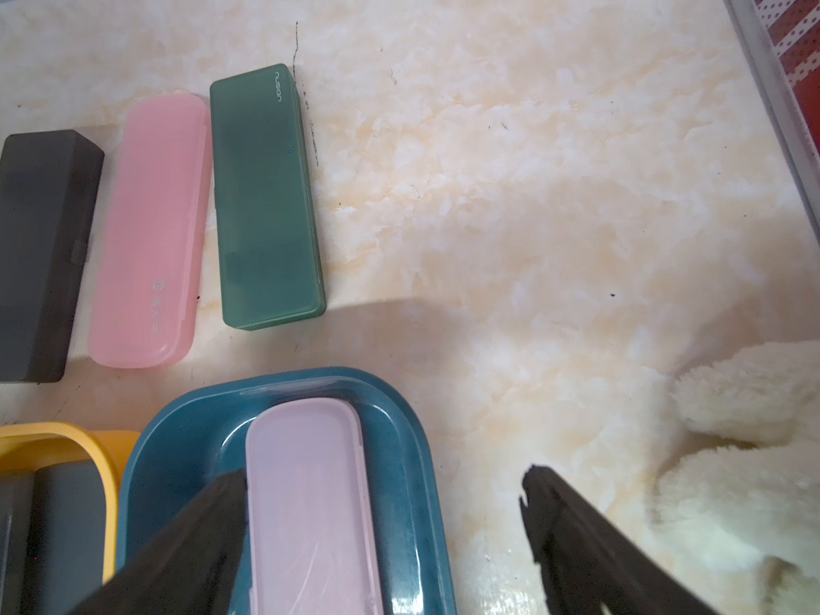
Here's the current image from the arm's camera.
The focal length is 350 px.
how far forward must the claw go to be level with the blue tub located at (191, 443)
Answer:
3.8in
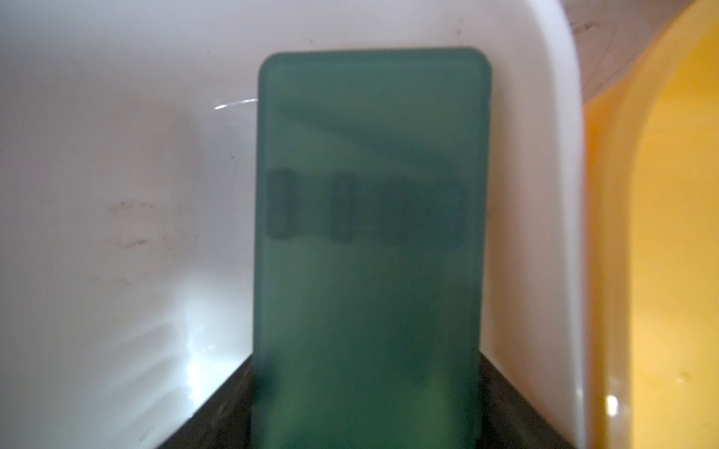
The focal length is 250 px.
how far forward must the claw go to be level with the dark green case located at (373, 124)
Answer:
0.4in
